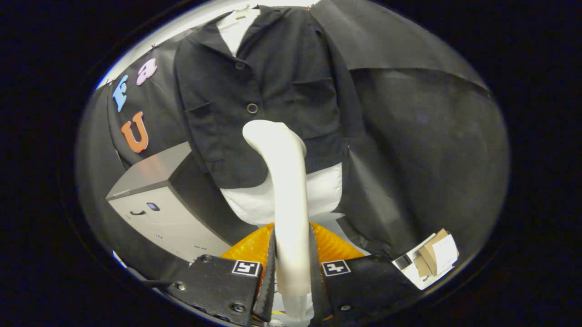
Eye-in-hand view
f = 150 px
Is the dark jacket seen at [273, 91] further back in the scene than the spot at [350, 195]? Yes or no? no
Is the spot at [383, 127] further back in the scene than the spot at [263, 68]? Yes or no? yes
Is the spot at [226, 188] further back in the scene than the spot at [291, 100]? Yes or no? yes
Is the spot at [339, 117] further back in the scene than the spot at [248, 259]? Yes or no? yes
What's the length of the vector from the spot at [383, 127] to the dark jacket seen at [273, 91]? 49.6 centimeters
Measure the straight-line distance from the spot at [248, 259] to the spot at [226, 188]. 29.6 centimeters
